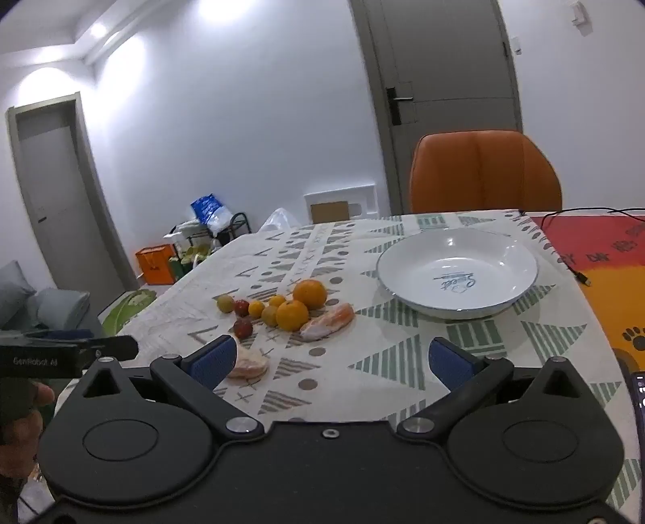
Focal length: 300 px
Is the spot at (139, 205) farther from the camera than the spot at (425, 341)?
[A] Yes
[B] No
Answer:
[A] Yes
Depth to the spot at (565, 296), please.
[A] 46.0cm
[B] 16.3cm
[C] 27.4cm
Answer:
[C] 27.4cm
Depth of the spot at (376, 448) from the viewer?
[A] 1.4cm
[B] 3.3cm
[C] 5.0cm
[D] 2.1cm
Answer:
[C] 5.0cm
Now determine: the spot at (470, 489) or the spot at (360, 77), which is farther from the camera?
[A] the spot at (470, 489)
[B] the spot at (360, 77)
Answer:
[B] the spot at (360, 77)
